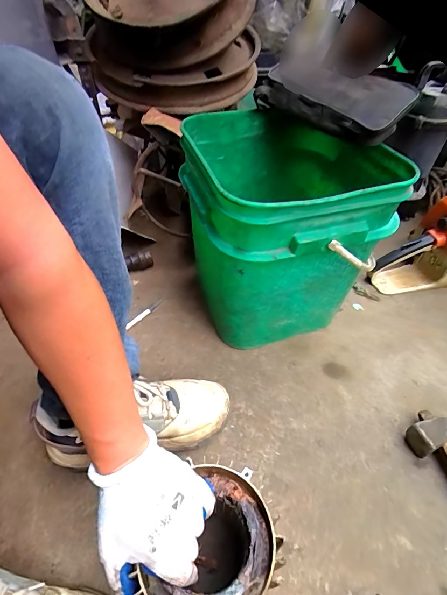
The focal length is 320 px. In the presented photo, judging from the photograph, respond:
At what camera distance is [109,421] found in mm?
291

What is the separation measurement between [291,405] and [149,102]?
1.932 feet

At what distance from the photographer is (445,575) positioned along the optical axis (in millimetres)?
387

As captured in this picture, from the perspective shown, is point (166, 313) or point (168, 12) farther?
point (166, 313)

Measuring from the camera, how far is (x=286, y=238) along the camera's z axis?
1.329 ft

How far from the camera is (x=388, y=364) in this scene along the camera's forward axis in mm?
583

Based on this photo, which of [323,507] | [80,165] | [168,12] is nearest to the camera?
[80,165]

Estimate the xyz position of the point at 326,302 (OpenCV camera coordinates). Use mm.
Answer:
(177, 8, 559)

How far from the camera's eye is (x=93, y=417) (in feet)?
0.937

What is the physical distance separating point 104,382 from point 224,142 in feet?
1.479

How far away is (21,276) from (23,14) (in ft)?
2.112

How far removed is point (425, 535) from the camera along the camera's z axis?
1.360ft

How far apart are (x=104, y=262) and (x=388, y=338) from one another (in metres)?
0.539

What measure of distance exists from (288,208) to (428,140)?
1.806ft

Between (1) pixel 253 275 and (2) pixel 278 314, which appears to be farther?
(2) pixel 278 314

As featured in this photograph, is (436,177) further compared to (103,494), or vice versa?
(436,177)

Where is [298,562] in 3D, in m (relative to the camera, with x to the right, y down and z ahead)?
(0.094, 0.335, 0.410)

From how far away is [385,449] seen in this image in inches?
19.25

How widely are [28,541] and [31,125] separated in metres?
0.509

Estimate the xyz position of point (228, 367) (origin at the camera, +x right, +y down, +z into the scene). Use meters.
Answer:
(0.010, 0.130, 0.607)

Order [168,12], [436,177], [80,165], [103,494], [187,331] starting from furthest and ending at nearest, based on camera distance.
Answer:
1. [436,177]
2. [187,331]
3. [168,12]
4. [103,494]
5. [80,165]

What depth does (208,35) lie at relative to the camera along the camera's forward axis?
53.4 centimetres

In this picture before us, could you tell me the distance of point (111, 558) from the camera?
29.2 centimetres
